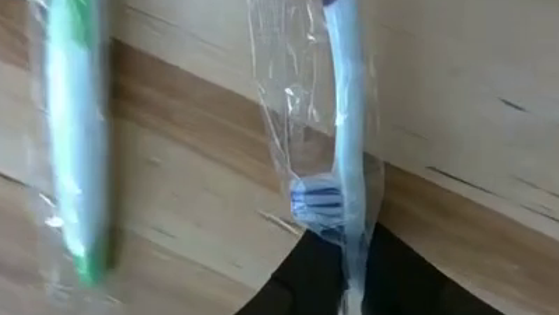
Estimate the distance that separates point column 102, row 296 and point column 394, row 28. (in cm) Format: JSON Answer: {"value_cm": 9.2}
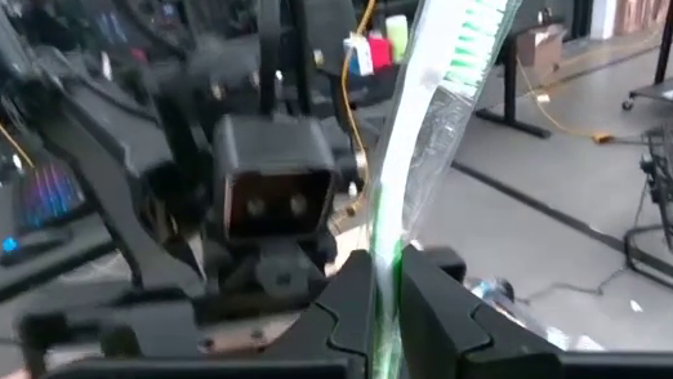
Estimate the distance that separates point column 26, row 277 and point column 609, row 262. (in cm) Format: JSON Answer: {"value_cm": 206.3}
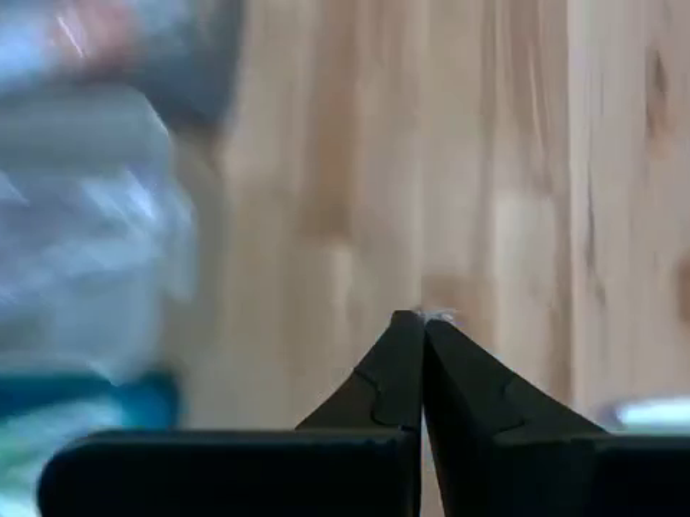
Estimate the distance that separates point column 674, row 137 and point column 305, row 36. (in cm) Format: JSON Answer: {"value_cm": 24.4}
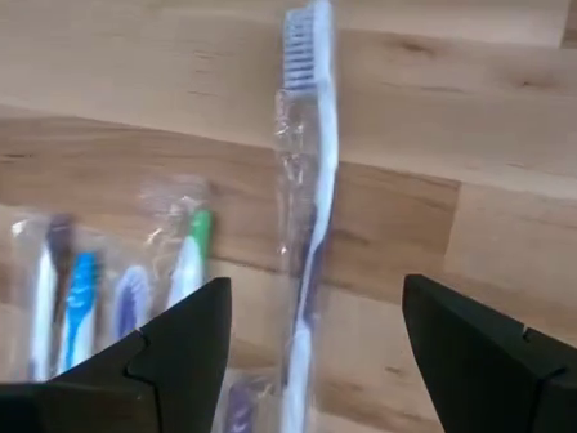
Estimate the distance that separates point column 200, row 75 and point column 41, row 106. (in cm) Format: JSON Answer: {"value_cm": 7.6}
